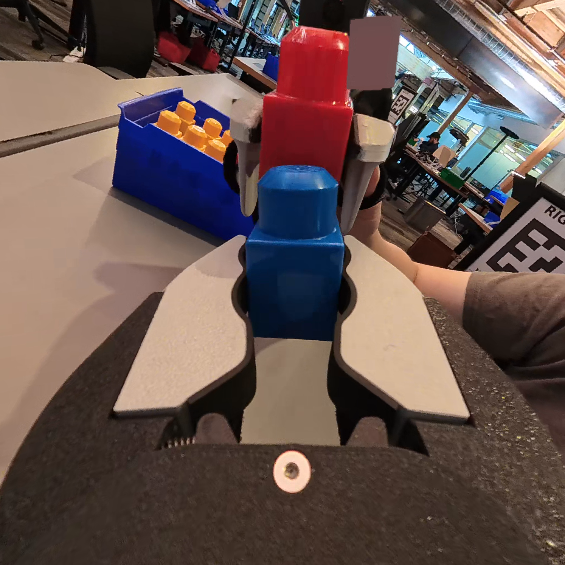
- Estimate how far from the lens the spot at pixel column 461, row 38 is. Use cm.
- 450.0 cm
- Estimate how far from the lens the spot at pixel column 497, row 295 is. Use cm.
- 38.2 cm
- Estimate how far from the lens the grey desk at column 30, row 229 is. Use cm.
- 28.4 cm
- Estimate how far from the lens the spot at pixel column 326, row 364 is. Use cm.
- 36.0 cm
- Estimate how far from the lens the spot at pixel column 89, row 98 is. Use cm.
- 52.1 cm
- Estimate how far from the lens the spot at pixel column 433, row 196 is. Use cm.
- 439.1 cm
